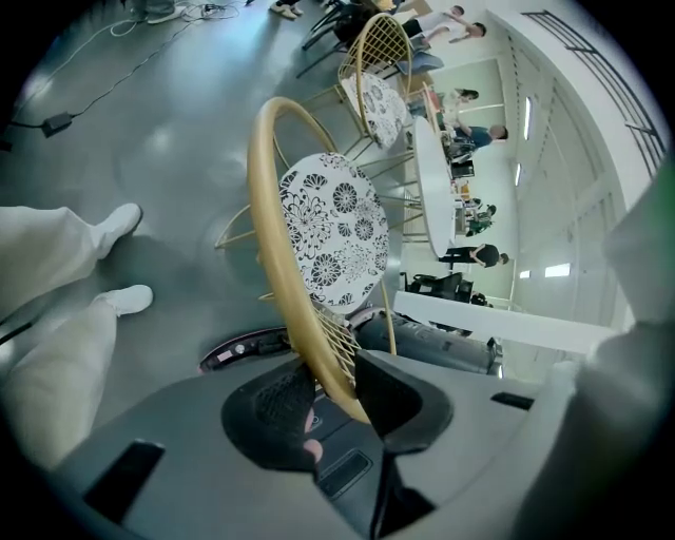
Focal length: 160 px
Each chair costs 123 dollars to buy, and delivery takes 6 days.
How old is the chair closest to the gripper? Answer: Can't tell from the photo
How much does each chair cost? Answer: 123 dollars
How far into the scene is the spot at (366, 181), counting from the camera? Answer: 45.7 centimeters
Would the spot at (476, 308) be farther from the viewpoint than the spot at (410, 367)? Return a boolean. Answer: true
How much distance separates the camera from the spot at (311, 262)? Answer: 33.2 centimeters
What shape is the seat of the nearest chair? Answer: Round
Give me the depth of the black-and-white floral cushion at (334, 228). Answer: 39.0 centimeters
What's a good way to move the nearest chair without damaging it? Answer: Grip its frame firmly and lift gently
